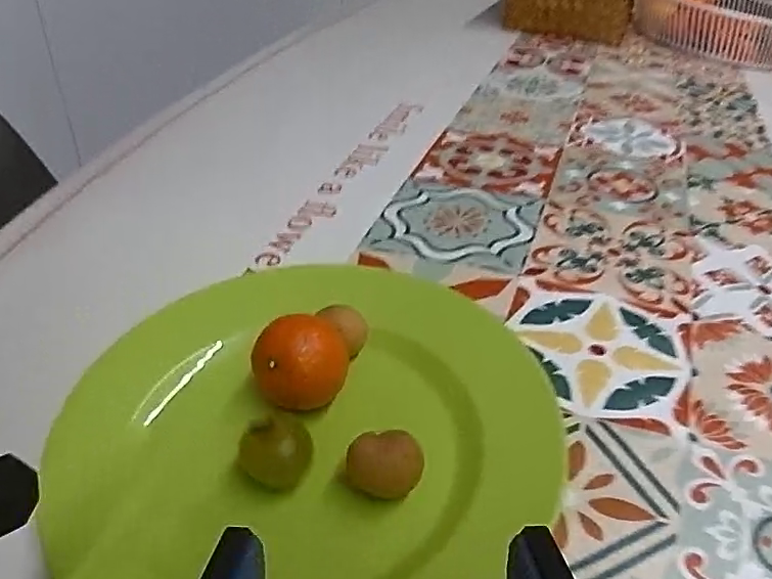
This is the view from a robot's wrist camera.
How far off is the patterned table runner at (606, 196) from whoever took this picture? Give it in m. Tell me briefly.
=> I'd estimate 0.404 m.
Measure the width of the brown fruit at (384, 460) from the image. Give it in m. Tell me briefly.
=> Around 0.029 m across.
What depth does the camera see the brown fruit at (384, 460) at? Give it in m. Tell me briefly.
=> 0.231 m from the camera.
